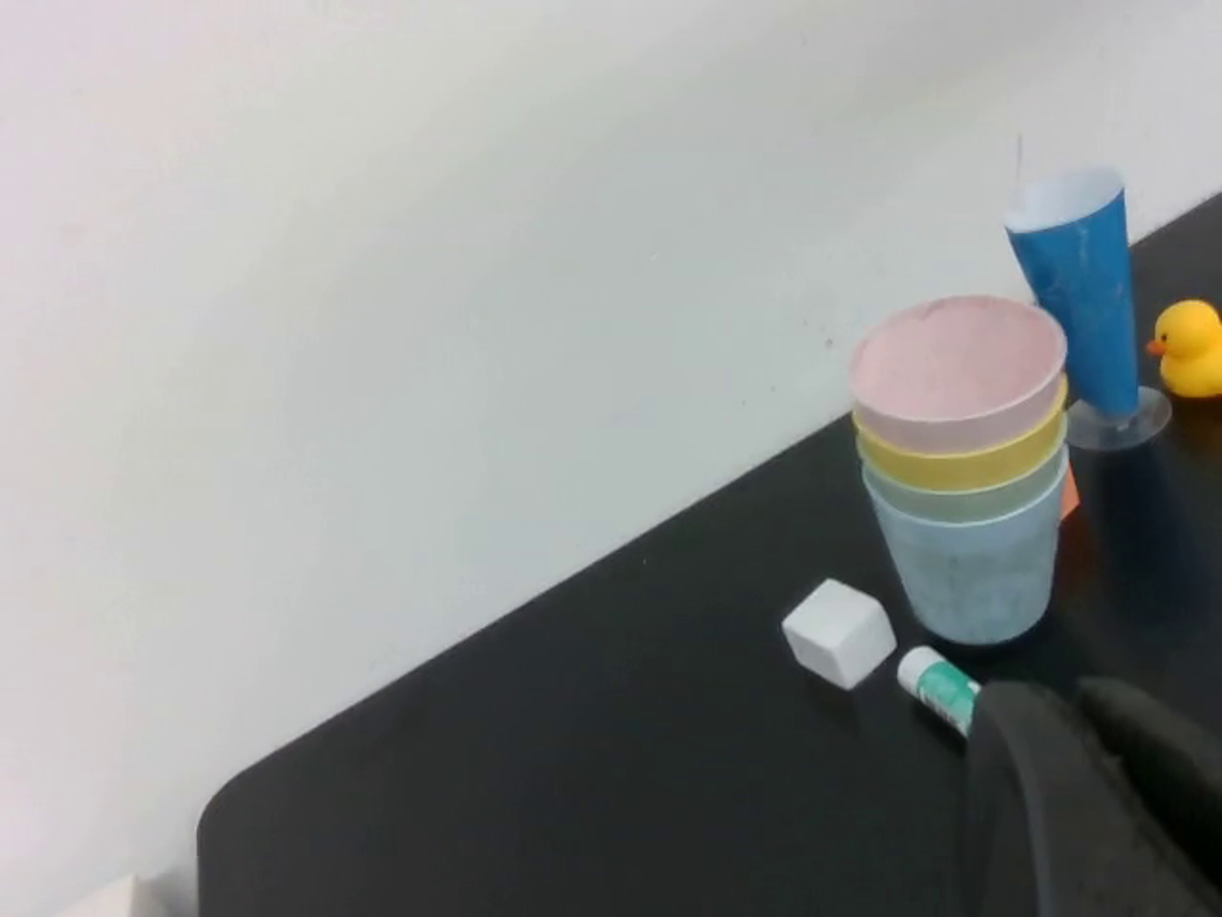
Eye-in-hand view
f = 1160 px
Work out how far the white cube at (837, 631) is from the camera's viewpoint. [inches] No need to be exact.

20 in

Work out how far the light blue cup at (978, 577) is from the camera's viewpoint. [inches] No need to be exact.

19 in

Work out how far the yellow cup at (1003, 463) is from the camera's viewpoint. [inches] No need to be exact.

17 in

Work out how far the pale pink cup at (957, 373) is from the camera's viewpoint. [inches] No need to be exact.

17 in

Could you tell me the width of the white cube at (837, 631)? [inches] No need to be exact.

2 in

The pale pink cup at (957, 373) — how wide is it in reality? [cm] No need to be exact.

8 cm

